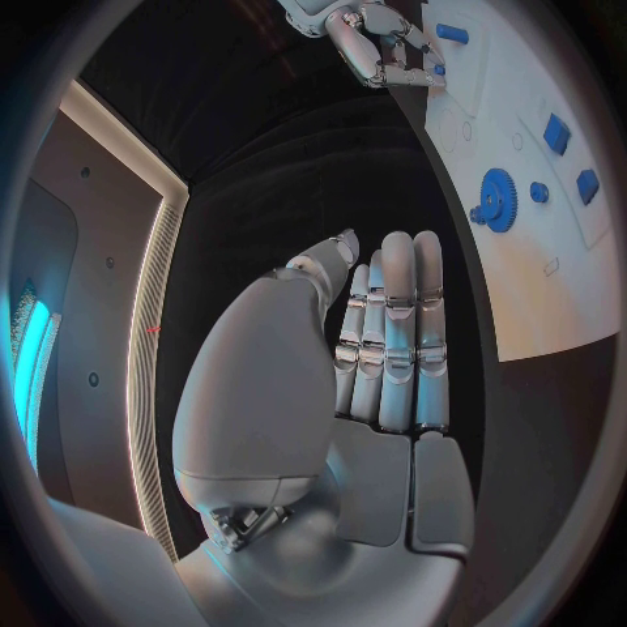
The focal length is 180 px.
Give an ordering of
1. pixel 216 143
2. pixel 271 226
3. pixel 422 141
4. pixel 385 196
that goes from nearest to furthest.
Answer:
pixel 422 141 → pixel 385 196 → pixel 271 226 → pixel 216 143

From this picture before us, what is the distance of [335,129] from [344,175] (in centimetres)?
28.2

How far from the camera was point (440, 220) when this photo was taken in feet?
1.494

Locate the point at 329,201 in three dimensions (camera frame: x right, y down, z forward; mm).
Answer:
(50, -338, 619)

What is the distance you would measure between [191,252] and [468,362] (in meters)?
1.420

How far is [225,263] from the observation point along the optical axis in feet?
2.570

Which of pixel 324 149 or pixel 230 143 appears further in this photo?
pixel 230 143

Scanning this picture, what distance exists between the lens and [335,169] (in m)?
0.639

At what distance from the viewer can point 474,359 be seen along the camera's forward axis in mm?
387

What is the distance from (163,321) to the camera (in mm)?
963

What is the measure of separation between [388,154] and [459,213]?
488mm

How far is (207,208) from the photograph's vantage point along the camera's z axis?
975 mm

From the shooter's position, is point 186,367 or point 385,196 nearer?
point 385,196

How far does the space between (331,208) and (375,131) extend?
393 mm

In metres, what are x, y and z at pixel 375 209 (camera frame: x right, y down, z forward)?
(0.201, -0.284, 0.547)

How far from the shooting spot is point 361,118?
639 millimetres

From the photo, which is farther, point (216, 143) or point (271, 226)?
point (216, 143)

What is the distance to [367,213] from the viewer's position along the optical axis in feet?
1.821

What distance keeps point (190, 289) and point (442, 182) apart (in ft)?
3.835

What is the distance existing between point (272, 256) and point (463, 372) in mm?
719

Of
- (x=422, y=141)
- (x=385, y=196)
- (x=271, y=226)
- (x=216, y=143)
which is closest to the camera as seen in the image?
(x=422, y=141)

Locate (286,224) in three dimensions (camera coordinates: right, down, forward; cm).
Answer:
(-11.9, -28.9, 67.4)

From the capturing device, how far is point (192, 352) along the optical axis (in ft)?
2.562
